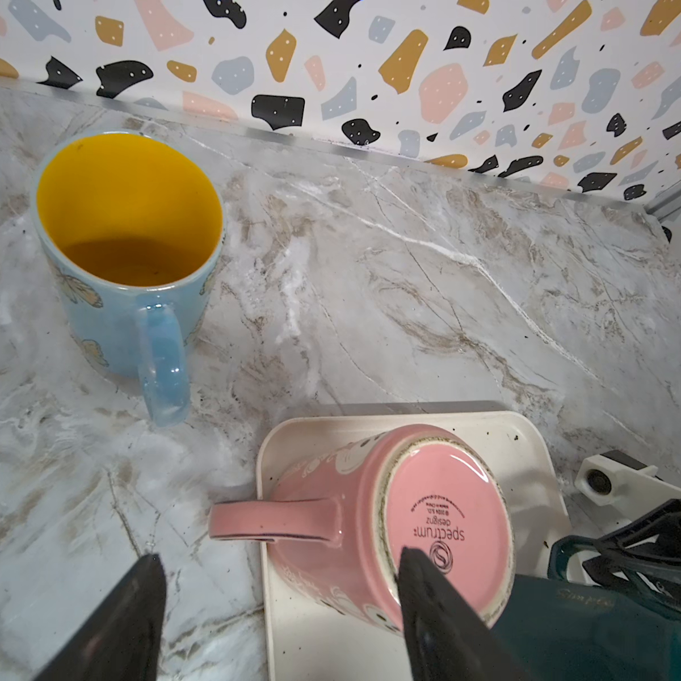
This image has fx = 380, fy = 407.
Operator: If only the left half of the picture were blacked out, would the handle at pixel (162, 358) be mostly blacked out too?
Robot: yes
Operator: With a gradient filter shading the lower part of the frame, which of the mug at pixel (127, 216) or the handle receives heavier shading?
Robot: the handle
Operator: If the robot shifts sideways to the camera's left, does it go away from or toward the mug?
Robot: toward
